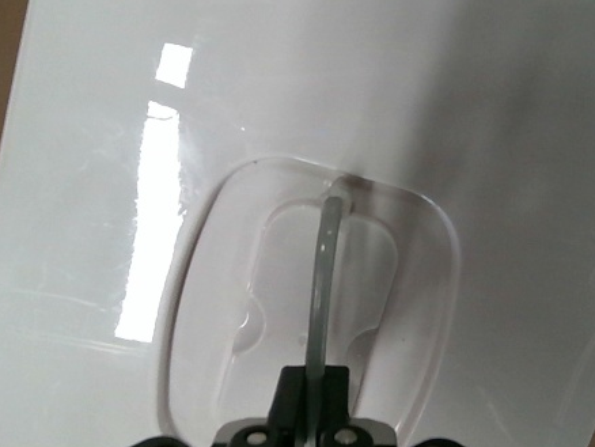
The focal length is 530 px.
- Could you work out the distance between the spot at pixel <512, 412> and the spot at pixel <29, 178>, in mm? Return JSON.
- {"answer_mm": 279}
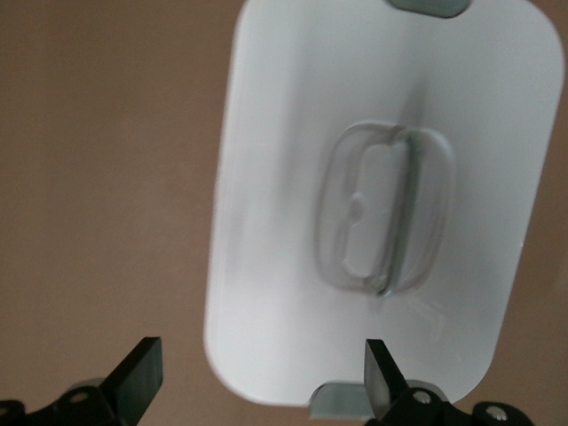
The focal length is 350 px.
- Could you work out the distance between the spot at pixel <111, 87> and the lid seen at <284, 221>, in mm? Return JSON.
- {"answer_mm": 238}
